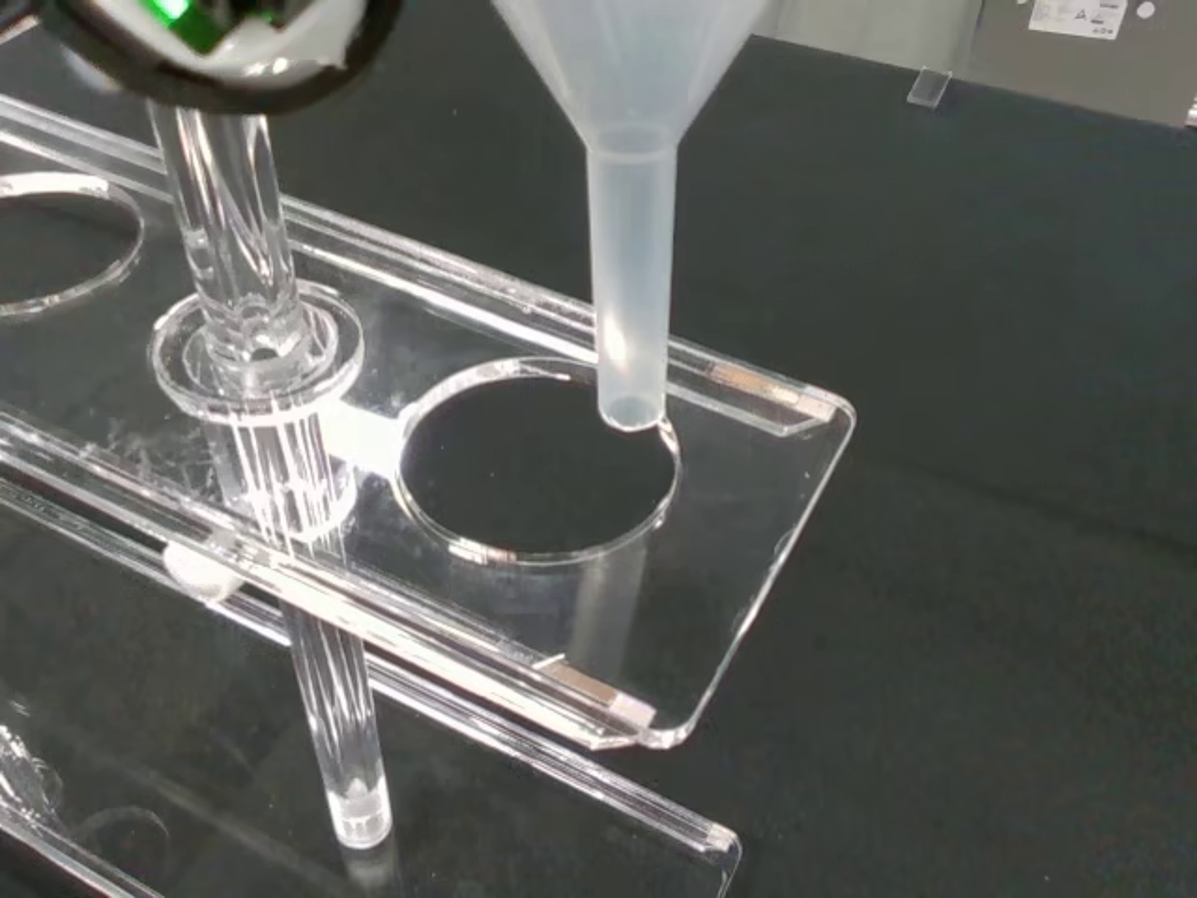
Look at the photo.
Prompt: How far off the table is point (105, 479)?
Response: roughly 18.5cm

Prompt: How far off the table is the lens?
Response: roughly 31.8cm

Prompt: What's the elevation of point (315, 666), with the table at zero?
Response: roughly 9.3cm

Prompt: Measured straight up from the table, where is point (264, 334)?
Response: roughly 19.1cm

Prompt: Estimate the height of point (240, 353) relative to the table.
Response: roughly 18.9cm

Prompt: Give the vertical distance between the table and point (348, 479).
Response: roughly 18.6cm

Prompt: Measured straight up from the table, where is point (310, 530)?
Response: roughly 18.6cm

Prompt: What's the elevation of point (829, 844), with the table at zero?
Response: roughly 0.0cm

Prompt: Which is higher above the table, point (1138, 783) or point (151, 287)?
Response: point (151, 287)

